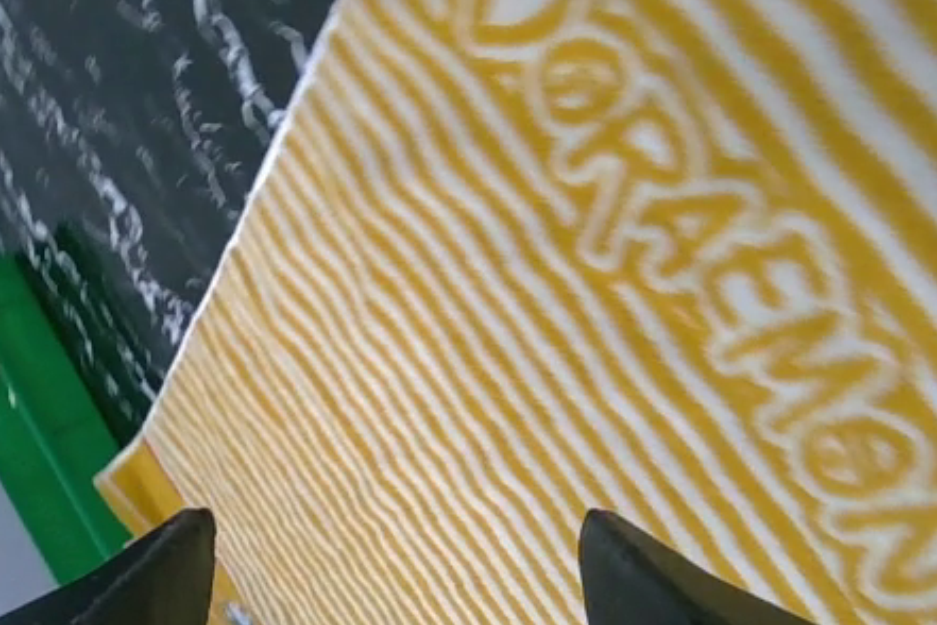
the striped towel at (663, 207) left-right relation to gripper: Right.
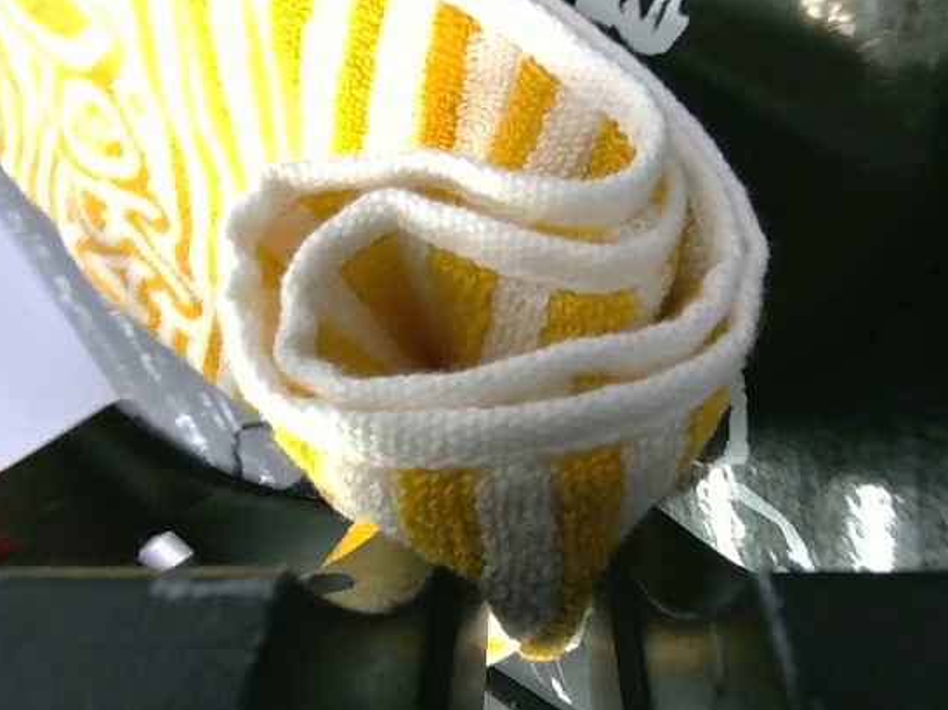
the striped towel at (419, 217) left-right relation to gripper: Left.
